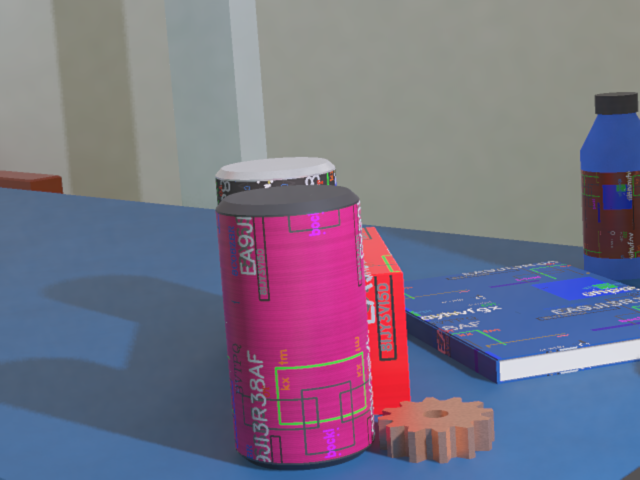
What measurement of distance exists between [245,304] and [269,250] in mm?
29

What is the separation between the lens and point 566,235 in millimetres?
3533

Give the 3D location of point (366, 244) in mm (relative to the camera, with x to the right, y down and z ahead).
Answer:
(26, 2, 760)

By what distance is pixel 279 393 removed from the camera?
2.002 ft

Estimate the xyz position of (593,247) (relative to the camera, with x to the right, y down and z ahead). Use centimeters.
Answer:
(19.3, 0.5, 96.8)

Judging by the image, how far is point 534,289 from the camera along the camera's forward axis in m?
0.887

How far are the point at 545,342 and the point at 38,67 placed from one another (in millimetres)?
2378

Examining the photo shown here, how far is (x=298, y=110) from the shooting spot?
126.47 inches

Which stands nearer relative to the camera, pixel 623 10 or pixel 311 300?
pixel 311 300

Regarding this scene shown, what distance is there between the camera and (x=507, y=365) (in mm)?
733

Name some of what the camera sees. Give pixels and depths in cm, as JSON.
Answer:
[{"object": "can", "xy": [296, 325], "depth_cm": 60.3}, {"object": "gear", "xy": [436, 430], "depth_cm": 61.6}]

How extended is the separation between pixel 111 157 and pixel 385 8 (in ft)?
2.453

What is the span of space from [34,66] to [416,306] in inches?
88.80

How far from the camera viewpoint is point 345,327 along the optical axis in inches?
24.12

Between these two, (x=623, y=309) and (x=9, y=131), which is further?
(x=9, y=131)

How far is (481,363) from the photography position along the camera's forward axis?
74.8 cm

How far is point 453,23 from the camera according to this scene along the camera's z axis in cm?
333.0

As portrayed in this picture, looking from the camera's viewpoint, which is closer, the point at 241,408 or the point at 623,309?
the point at 241,408
